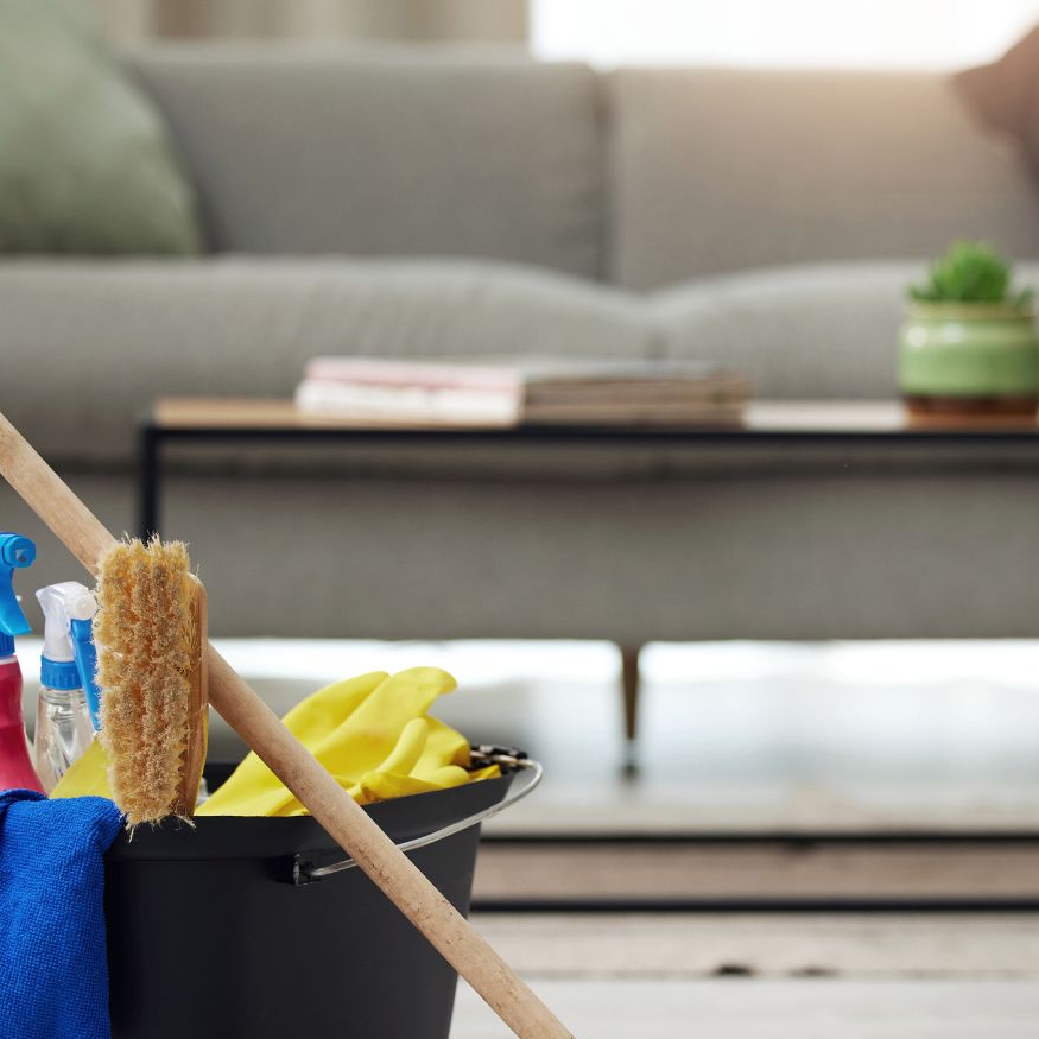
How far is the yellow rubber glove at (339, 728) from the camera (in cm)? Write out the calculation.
Edge pixels: (197, 805), (470, 753)
Physical size across the line of sight ~ 19.8 cm
Size in the image = sqrt((470 - 197)**2 + (805 - 753)**2) = 278 px
Focal length ~ 5350 px
Depth = focal length * physical size / size in the image = 5350 * 19.8 / 278 = 381.0 cm
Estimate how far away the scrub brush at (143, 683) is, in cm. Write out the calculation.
Edge pixels: (150, 540), (148, 822)
Physical size across the line of sight ~ 19.2 cm
Size in the image = sqrt((150 - 148)**2 + (822 - 540)**2) = 282 px
Depth = focal length * physical size / size in the image = 5350 * 19.2 / 282 = 364.3 cm
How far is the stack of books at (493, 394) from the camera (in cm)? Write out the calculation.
Edge pixels: (296, 391), (749, 391)
Physical size across the line of sight ~ 37.8 cm
Size in the image = 749 - 296 = 453 px
Depth = focal length * physical size / size in the image = 5350 * 37.8 / 453 = 446.4 cm
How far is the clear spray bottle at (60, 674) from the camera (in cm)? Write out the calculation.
Edge pixels: (56, 582), (52, 793)
Physical size across the line of sight ~ 14.9 cm
Size in the image = sqrt((56 - 52)**2 + (793 - 582)**2) = 211 px
Depth = focal length * physical size / size in the image = 5350 * 14.9 / 211 = 377.8 cm
